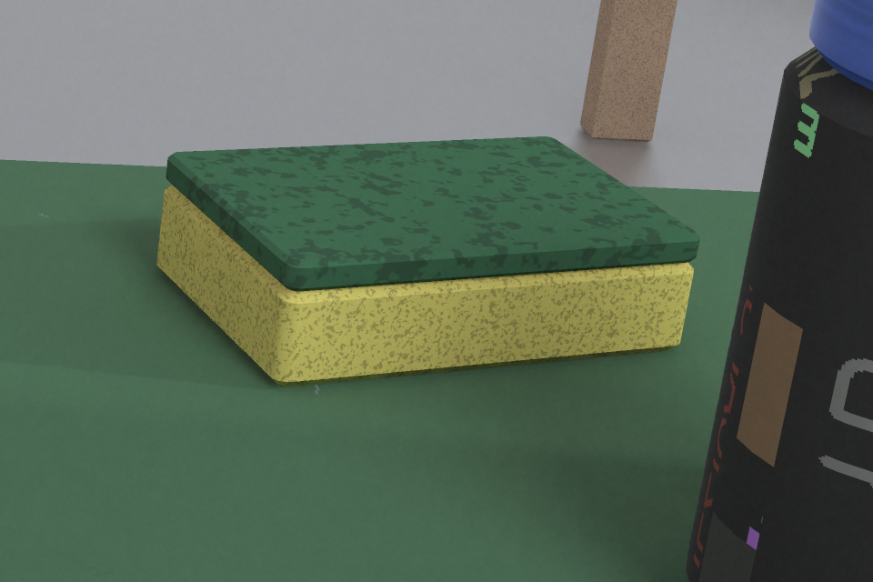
Input: The point at (140, 149) — depth?
A. 608.3 cm B. 68.5 cm C. 141.8 cm D. 293.7 cm
Output: D.
Input: Distance of the sponge at pixel (422, 256) from the lens?
A. 46.0 cm B. 98.1 cm C. 21.6 cm D. 209.2 cm
Output: A.
Input: how far apart the sponge at pixel (422, 256) and the point at (811, 30)
A. 29.0 cm B. 11.6 cm C. 45.8 cm D. 18.3 cm
Output: B.
Input: How far back from the lens is the point at (635, 84)?
A. 557.7 cm B. 320.2 cm
Output: B.
Input: Relative to the camera, is the point at (443, 245) nearer than the point at (855, 439)?
A. Yes B. No
Output: B.
Input: Between the point at (811, 30) and the point at (733, 294), how much farther out is the latter?
A. 17.1 cm B. 30.7 cm
Output: A.
